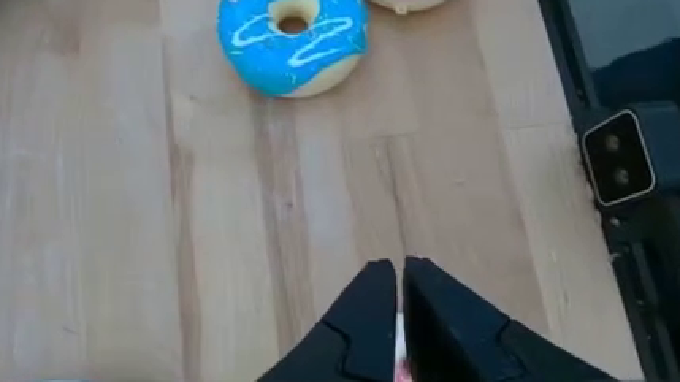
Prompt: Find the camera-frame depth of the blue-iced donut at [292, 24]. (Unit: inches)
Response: 11.6 inches

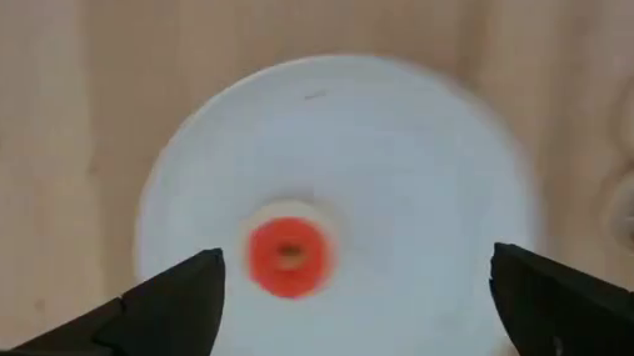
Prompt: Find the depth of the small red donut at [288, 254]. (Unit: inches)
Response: 7.9 inches

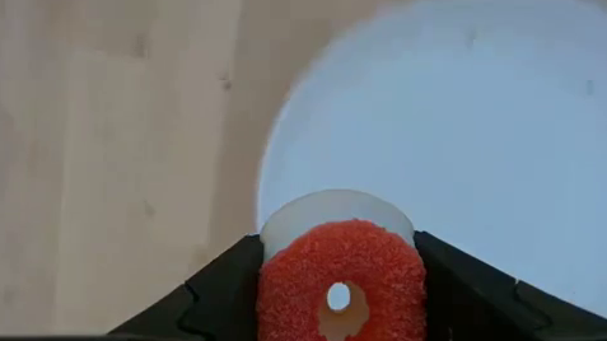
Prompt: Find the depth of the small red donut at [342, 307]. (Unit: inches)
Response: 3.6 inches

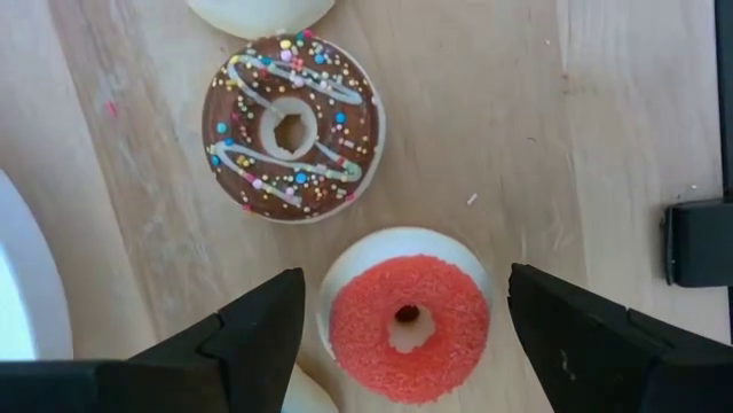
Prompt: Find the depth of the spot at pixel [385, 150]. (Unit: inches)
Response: 4.3 inches

